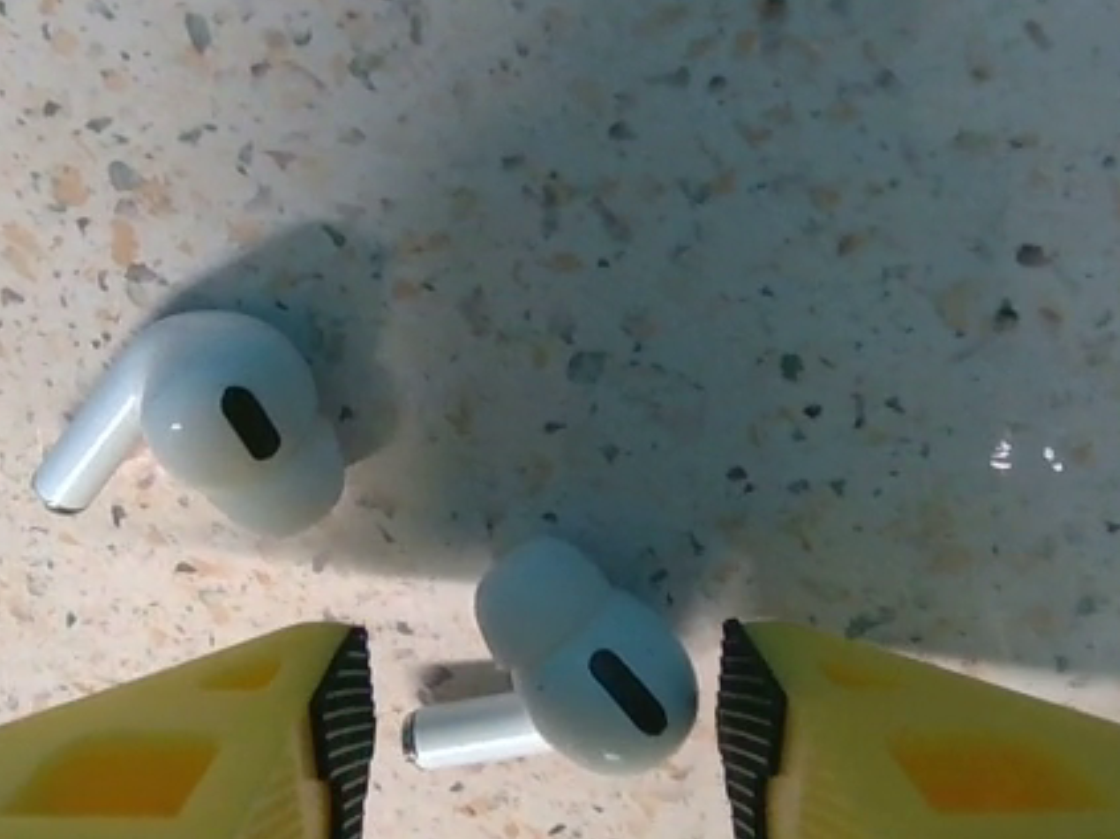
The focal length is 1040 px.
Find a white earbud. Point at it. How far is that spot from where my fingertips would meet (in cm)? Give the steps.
Where the fingertips would meet: at (543, 673), depth ≈ 9.3 cm
White earbud: at (210, 385), depth ≈ 9.1 cm
Forward = object depth - fingertip depth = 9.1 - 9.3 = -0.2 cm
Right of the fingertips ≈ -2.9 cm
Down from the fingertips ≈ -2.6 cm
Distance = √(forward² + right² + down²) = √((-0.2)² + (-2.9)² + (-2.6)²) = 3.9 cm
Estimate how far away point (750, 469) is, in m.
0.094
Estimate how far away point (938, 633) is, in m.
0.096
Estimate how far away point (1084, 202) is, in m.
0.080
